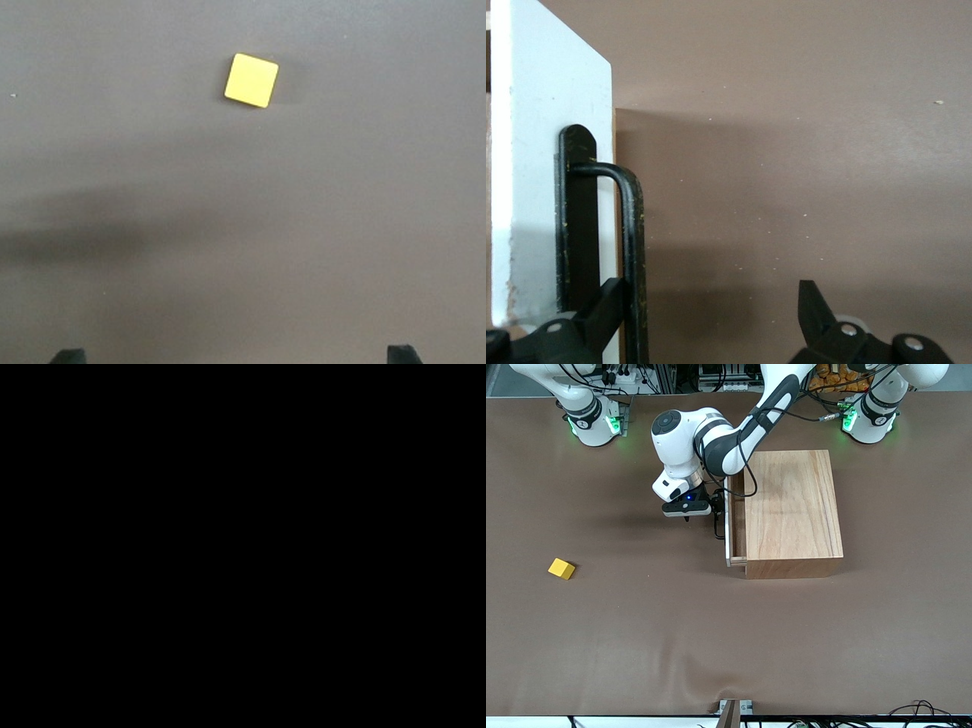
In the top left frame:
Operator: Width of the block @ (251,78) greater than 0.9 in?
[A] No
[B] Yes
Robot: B
